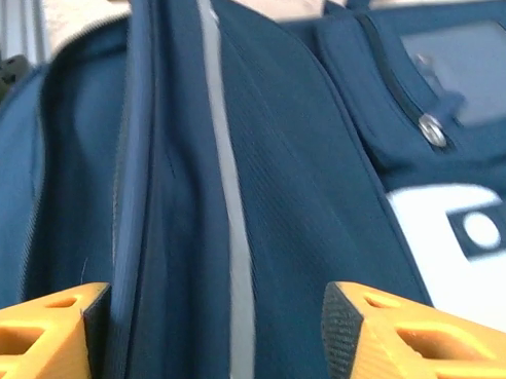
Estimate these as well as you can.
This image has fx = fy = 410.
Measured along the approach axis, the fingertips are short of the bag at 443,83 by 180 millimeters.
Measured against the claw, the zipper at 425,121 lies right.
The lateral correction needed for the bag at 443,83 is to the right.
